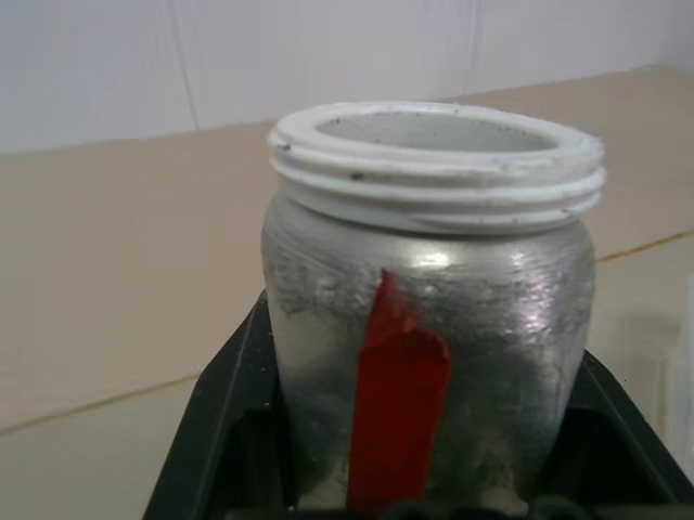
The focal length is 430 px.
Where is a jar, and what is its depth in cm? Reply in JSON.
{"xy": [449, 233], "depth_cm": 5.3}
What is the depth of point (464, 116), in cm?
7.2
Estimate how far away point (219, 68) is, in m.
0.50
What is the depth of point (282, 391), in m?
0.06
